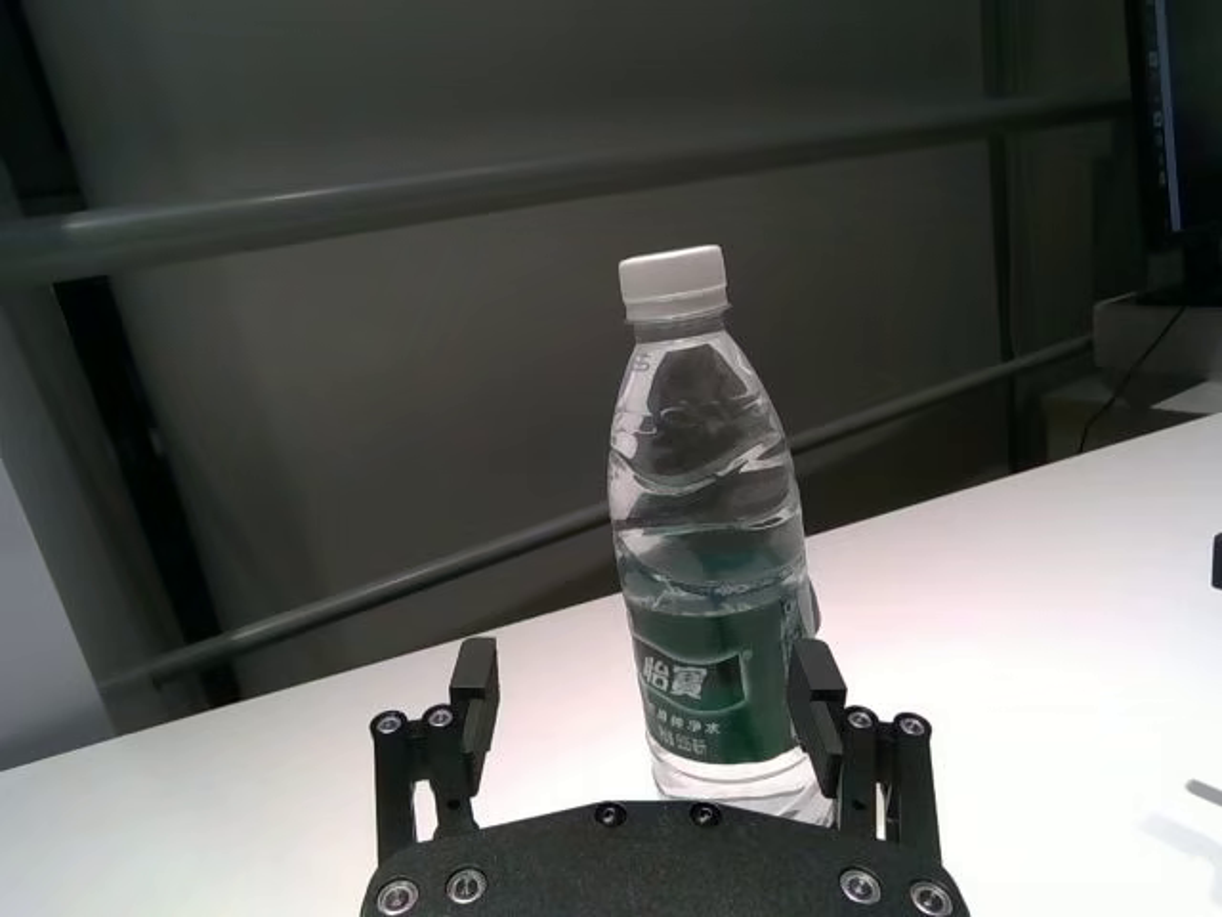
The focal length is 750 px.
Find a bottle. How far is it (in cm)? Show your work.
Position in the image: (711, 591)
Endpoints: (663, 255), (750, 795)
Size in pixels = sqrt((750 - 663)**2 + (795 - 255)**2) = 547 px
True size ~ 16.9 cm
Depth = focal length * true size / size in pixels = 750 * 16.9 / 547 = 23.2 cm
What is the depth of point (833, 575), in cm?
48.4
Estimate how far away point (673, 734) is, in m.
0.245
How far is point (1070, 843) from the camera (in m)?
0.259
